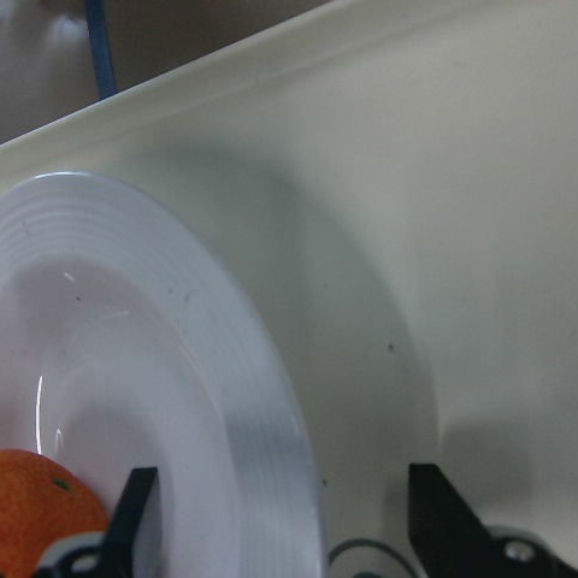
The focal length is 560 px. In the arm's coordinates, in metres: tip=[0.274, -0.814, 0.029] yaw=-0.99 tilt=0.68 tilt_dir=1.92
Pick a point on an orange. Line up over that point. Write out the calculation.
Orange: pixel (12, 500)
Going straight down, the gripper lands at: (283, 494)
Gap right in the picture ≈ -0.090 m
Gap up in the picture ≈ -0.010 m
Picture right, in the arm's axes = (cos(yaw), sin(yaw)) = (cos(-0.99), sin(-0.99)) = (0.549, -0.836)
Picture up, in the arm's axes = (-sin(yaw), cos(yaw)) = (0.836, 0.549)
Move = gap right × picture right + gap up × picture up = -0.090 × (0.549, -0.836) + (-0.010) × (0.836, 0.549) = (-0.058, 0.070) m
New position = tip + move = (0.274, -0.814) + (-0.058, 0.070) = (0.216, -0.744) m
Length of the move = √((-0.058)² + 0.070²) = 0.091 m
Lined up before moving (within 0.02 m)? 0.091 ≥ 0.02, so no
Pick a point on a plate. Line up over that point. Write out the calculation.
Plate: pixel (95, 343)
Going straight down, the gripper lands at: (283, 494)
Gap right in the picture ≈ -0.096 m
Gap up in the picture ≈ 0.041 m
Picture right, in the arm's axes = (cos(yaw), sin(yaw)) = (cos(-0.99), sin(-0.99)) = (0.549, -0.836)
Picture up, in the arm's axes = (-sin(yaw), cos(yaw)) = (0.836, 0.549)
Move = gap right × picture right + gap up × picture up = -0.096 × (0.549, -0.836) + 0.041 × (0.836, 0.549) = (-0.018, 0.103) m
New position = tip + move = (0.274, -0.814) + (-0.018, 0.103) = (0.256, -0.711) m
Length of the move = √((-0.018)² + 0.103²) = 0.105 m
Lined up before moving (within 0.02 m)? 0.105 ≥ 0.02, so no
